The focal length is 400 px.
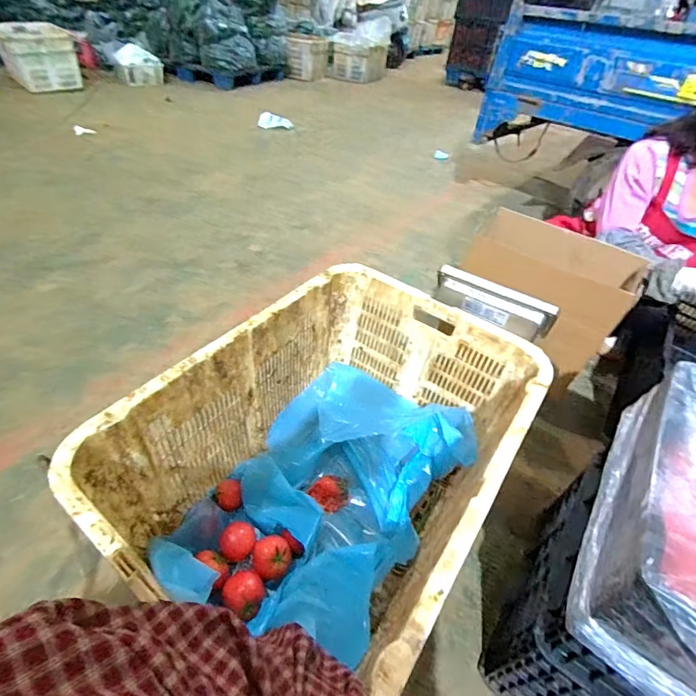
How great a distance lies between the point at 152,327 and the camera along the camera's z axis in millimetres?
1293

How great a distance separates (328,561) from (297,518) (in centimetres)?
11.3

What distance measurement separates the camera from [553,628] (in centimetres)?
53.0

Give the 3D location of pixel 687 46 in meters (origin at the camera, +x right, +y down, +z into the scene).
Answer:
(1.153, -1.027, 1.450)

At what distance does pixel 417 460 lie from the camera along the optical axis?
0.86 metres

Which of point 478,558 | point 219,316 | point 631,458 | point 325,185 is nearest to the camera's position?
point 631,458

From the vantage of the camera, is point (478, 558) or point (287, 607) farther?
point (478, 558)

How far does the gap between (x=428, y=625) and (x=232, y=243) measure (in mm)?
1565

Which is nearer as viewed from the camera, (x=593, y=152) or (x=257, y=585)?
(x=257, y=585)

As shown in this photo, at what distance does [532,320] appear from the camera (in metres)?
0.80

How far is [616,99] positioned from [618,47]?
16.7 cm

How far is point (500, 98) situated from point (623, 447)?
1.73m

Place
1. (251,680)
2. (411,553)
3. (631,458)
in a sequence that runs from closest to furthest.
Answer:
(251,680) → (631,458) → (411,553)

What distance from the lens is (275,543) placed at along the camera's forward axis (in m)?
0.72

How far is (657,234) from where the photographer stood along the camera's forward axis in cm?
111.6

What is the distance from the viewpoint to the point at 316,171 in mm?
2301

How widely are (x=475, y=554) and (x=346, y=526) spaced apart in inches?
10.69

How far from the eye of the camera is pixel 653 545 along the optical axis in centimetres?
39.9

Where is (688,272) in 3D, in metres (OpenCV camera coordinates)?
(0.784, -0.175, 0.979)

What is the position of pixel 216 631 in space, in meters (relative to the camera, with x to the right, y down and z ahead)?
(-0.084, 0.179, 0.248)

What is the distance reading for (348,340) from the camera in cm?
100.8

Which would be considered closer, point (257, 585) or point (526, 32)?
point (257, 585)

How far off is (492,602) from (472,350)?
48.3 cm
